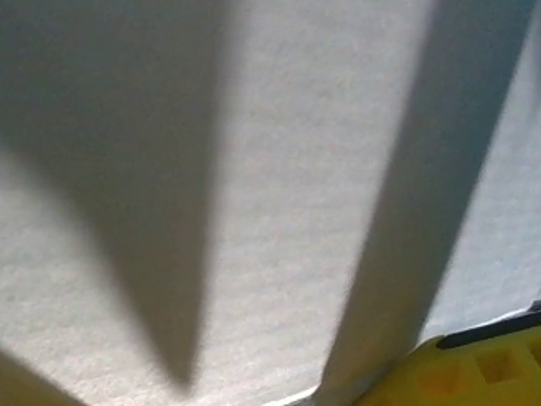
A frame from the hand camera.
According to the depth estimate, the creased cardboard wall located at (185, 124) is 83 mm from the camera.
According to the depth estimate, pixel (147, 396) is 89 mm from the camera.
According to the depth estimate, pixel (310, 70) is 99 mm from the camera.
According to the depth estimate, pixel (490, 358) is 137 mm from the camera.
